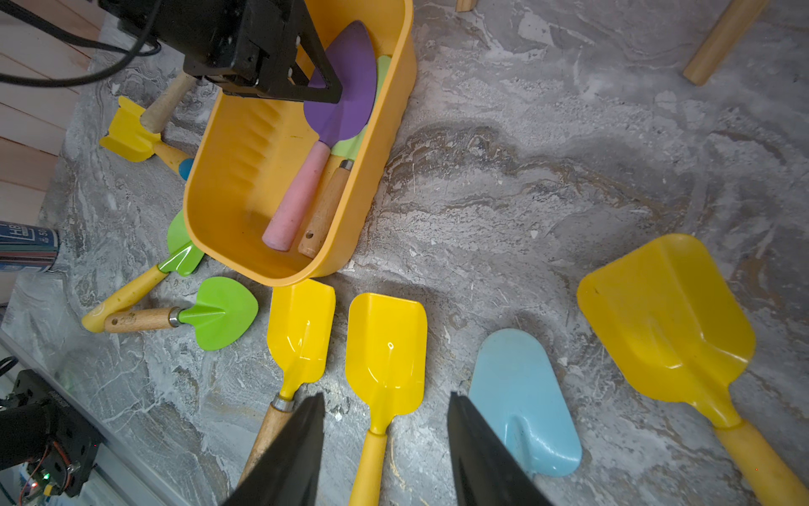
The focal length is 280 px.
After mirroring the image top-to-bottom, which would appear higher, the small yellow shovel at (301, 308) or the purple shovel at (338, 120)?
The small yellow shovel.
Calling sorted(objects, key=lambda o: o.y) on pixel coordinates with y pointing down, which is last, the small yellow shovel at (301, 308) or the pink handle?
The small yellow shovel.
